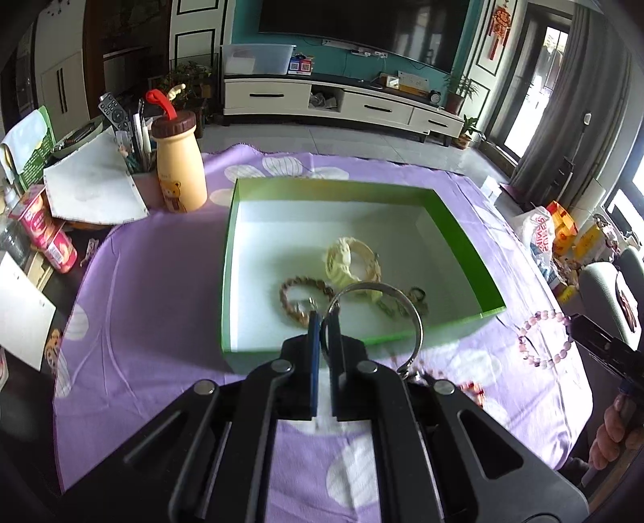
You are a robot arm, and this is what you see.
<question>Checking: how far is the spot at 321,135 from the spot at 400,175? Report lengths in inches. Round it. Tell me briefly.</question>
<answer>About 52 in.</answer>
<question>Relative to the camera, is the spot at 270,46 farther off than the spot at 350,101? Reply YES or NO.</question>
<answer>NO</answer>
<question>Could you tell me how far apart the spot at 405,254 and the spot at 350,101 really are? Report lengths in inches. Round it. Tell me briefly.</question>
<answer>Straight line: 65 in.</answer>
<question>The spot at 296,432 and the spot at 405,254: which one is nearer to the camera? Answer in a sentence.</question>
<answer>That would be the spot at 296,432.</answer>
